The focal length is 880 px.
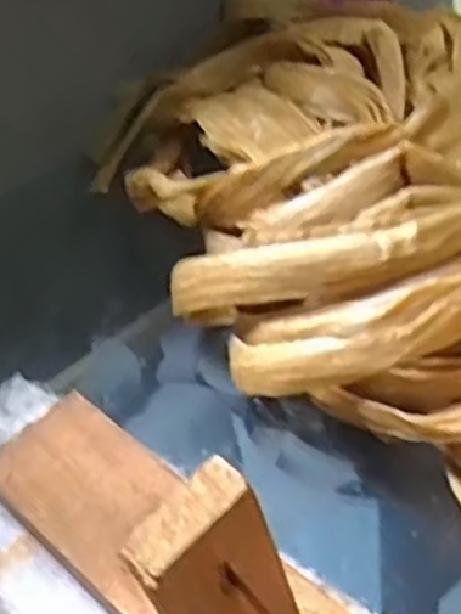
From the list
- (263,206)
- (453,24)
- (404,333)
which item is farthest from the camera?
(453,24)

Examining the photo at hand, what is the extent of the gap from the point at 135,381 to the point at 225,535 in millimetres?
216

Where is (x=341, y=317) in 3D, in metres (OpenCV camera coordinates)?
(0.053, 0.005, 0.421)

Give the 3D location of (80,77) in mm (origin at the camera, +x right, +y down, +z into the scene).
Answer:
(-108, -168, 642)

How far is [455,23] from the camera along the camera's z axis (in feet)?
2.076

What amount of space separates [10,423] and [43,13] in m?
0.287

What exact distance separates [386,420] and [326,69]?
26.8 cm

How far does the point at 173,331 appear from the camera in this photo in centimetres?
51.3

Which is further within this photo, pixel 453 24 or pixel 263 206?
pixel 453 24

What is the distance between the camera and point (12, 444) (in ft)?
1.472

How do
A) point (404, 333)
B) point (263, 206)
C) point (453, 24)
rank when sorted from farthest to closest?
point (453, 24), point (263, 206), point (404, 333)

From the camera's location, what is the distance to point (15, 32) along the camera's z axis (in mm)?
595

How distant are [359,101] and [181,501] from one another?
33.1 centimetres

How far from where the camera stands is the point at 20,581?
42.1 centimetres

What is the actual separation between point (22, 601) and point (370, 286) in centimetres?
21.0

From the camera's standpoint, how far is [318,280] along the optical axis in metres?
0.432

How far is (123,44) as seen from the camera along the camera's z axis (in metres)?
0.655

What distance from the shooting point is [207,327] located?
509 mm

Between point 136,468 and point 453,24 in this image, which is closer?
point 136,468

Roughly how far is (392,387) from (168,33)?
37.3cm

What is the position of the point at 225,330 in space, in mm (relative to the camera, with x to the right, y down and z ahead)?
(-2, 12, 507)

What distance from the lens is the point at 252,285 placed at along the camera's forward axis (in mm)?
446
